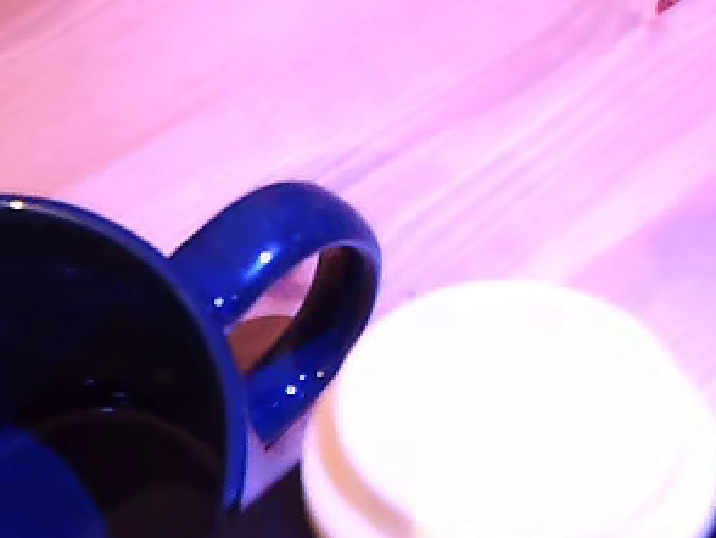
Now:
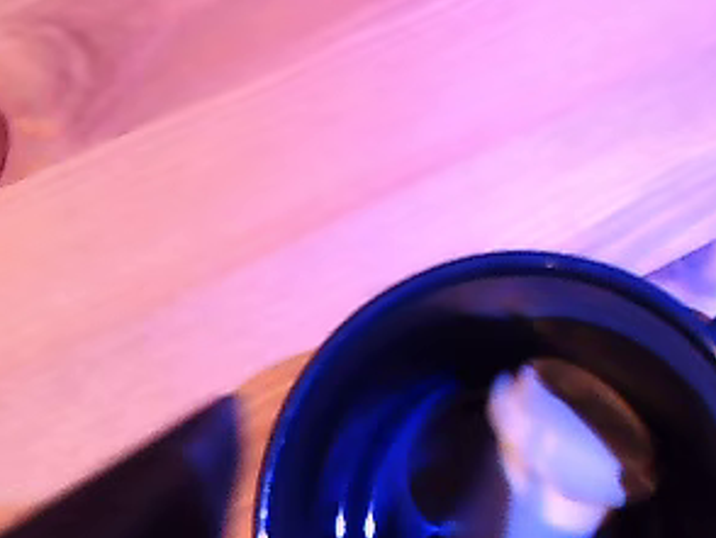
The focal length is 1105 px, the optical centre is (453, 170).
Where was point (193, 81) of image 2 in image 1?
out of view
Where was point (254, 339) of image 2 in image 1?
out of view
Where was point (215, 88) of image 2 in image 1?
out of view
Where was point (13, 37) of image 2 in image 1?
out of view
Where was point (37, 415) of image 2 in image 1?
out of view
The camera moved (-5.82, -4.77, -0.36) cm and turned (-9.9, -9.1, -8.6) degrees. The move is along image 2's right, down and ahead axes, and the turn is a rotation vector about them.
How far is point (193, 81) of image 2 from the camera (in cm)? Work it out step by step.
Match in image 1: out of view, so can't triangulate
Estimated depth ≈ 29.0 cm
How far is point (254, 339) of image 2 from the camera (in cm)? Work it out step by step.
Match in image 1: out of view, so can't triangulate
Estimated depth ≈ 26.8 cm
